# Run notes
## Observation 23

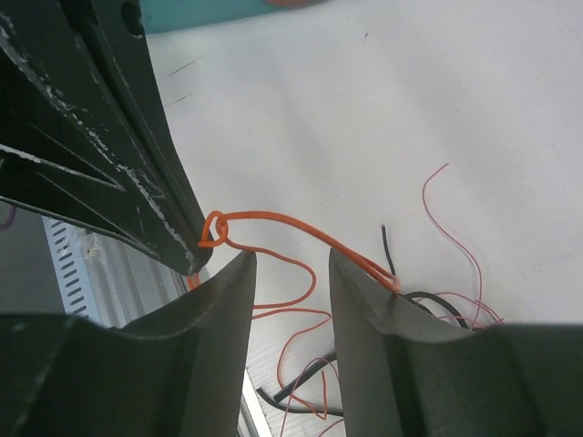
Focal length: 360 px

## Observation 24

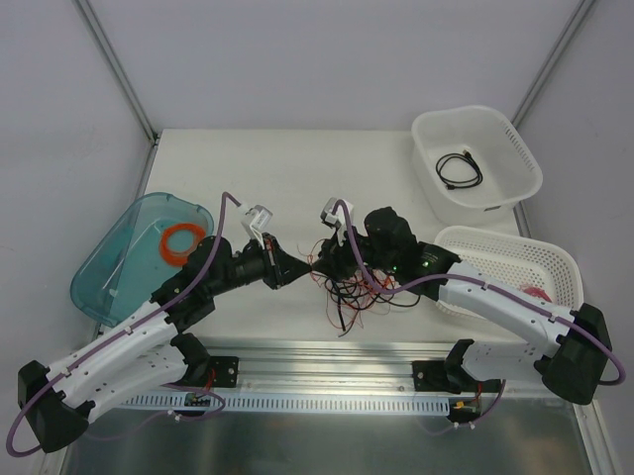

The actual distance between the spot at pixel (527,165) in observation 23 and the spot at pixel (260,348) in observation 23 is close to 12.2 inches.
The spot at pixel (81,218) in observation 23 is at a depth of 4.8 inches.
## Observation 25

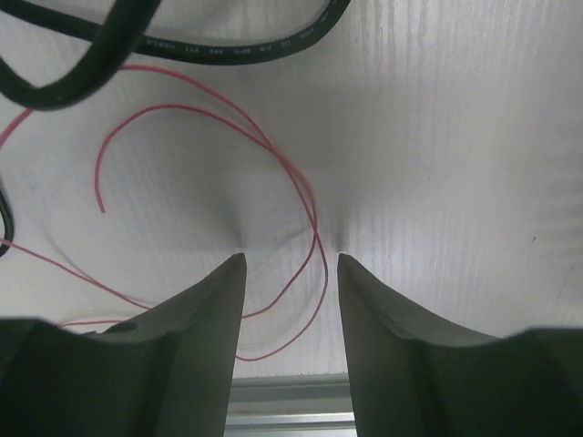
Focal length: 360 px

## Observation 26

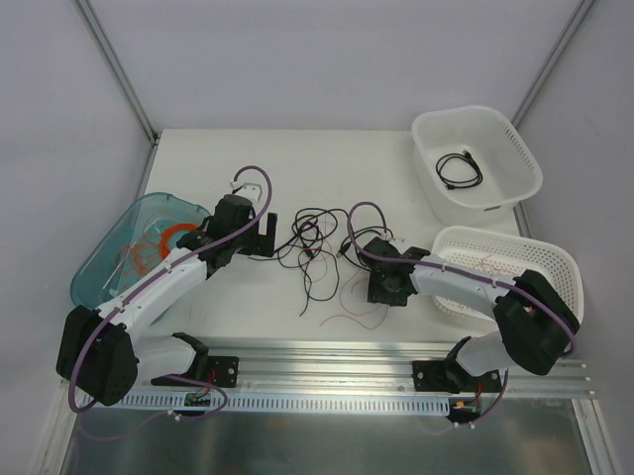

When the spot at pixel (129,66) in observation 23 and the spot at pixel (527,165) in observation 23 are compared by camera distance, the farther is the spot at pixel (527,165) in observation 23.
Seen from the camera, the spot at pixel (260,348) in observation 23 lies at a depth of 13.4 inches.
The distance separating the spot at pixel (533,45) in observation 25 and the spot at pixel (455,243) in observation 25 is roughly 3.0 inches.
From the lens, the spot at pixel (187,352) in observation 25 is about 2.7 inches away.
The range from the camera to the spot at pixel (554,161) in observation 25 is 5.1 inches.
